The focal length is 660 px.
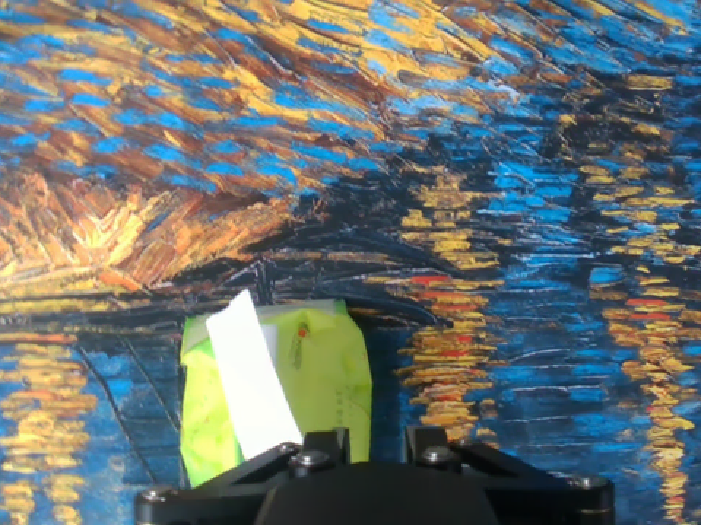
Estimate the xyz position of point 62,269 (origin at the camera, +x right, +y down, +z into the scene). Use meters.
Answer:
(-0.176, 0.004, 0.417)

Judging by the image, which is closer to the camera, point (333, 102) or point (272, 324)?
point (272, 324)

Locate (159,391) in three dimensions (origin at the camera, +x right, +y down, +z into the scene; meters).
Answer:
(-0.116, 0.079, 0.412)

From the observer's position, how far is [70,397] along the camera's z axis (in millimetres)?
410

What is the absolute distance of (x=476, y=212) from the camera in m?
0.426

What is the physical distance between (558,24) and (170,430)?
36.5cm

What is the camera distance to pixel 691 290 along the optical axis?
0.426 metres

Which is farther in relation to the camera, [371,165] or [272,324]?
[371,165]

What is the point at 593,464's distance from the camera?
16.31 inches

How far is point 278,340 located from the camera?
0.348m

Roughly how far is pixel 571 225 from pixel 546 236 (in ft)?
0.061

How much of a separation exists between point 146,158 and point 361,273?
0.504 feet

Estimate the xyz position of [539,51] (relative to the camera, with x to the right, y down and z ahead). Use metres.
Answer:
(0.127, -0.142, 0.437)

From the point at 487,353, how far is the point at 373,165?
142 mm

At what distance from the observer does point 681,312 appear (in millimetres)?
425

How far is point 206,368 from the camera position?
357mm

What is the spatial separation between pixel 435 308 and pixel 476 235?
5.5 centimetres

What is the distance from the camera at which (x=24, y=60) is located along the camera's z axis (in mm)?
426

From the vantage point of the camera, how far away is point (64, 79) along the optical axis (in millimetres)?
427

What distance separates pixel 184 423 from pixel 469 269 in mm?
196

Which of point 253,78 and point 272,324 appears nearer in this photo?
point 272,324
